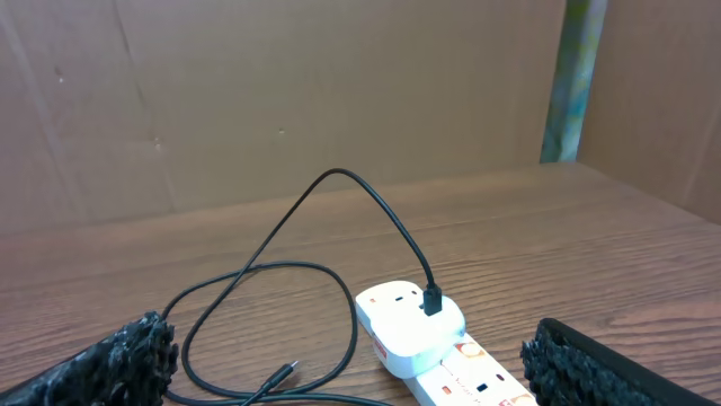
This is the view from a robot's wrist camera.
Taken left-right from the claw, the white adapter at (414, 336) is located 4.0 centimeters right.
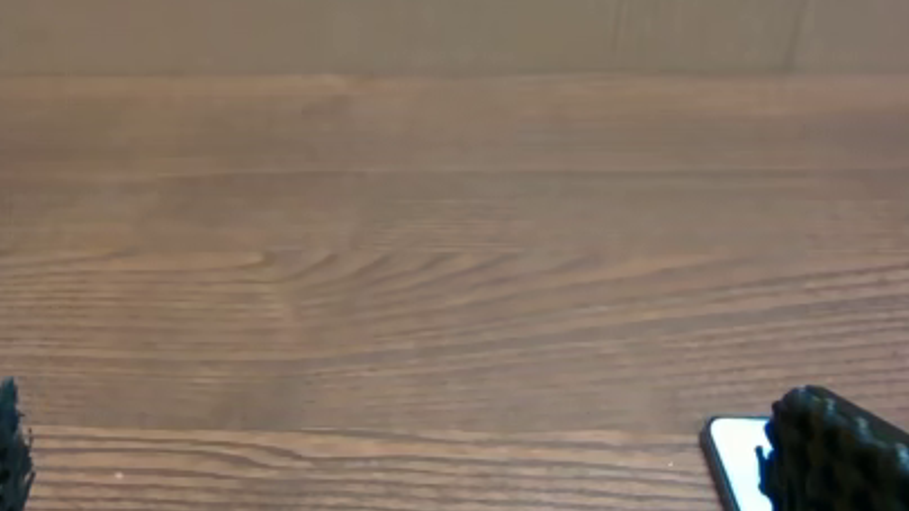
Taken left-right from the claw, the phone at (725, 428) is located 13.6 centimeters right.
